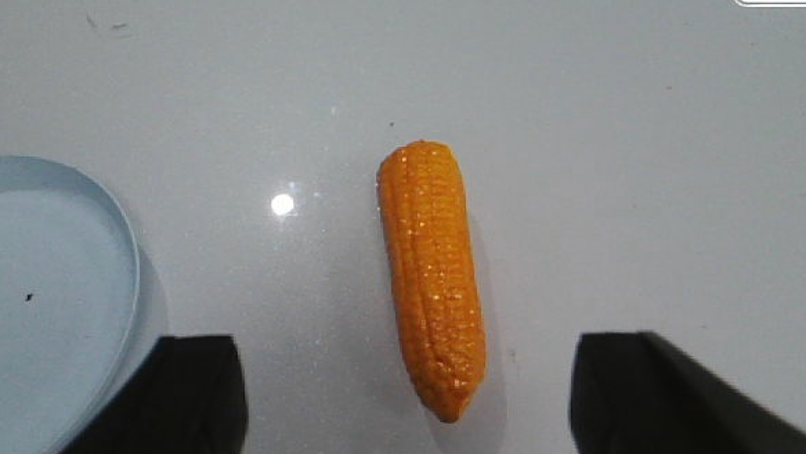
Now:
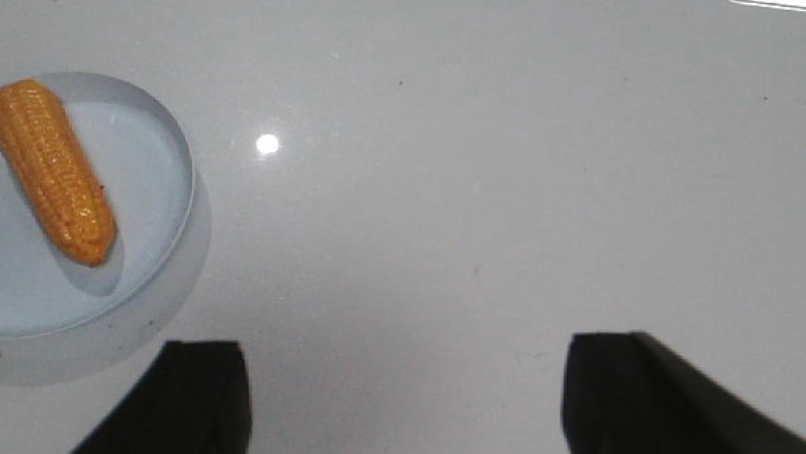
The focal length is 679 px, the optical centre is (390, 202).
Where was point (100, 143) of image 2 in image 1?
[29, 238]
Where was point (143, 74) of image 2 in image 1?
[80, 148]
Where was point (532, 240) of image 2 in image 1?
[579, 304]
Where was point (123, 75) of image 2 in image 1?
[57, 153]
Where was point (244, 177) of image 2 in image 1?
[205, 262]
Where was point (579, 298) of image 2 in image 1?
hidden
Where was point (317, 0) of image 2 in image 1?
[283, 39]
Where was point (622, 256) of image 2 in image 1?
[701, 314]
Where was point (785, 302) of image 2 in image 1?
out of view
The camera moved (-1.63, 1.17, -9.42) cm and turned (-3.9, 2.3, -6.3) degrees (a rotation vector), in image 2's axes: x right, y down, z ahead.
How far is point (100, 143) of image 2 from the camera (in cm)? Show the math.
Same point in image 1: (29, 238)
Lens distortion: small
With the camera's turn undone = (29, 238) rotated by (3.9, -2.3, 6.3) degrees = (-6, 150)
Parallax in x = -6 − 100 = -106 px
Pixels from centre = -6 − 390 = -396 px
Depth = (focal length × move right − pixels from centre × move ahead) ÷ parallax = (679 × (-1.63) − (-396) × (-9.42)) ÷ (-106) = (-1106.77 − 3730.32) ÷ (-106) = -4837.09 ÷ (-106) = 45.6 cm
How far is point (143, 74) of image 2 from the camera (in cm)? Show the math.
Same point in image 1: (80, 148)
Lens distortion: small
With the camera's turn undone = (80, 148) rotated by (3.9, -2.3, 6.3) degrees = (54, 63)
Parallax in x = 54 − 143 = -89 px
Pixels from centre = 54 − 390 = -336 px
Depth = (focal length × move right − pixels from centre × move ahead) ÷ parallax = (679 × (-1.63) − (-336) × (-9.42)) ÷ (-89) = (-1106.77 − 3165.12) ÷ (-89) = -4271.89 ÷ (-89) = 48.0 cm
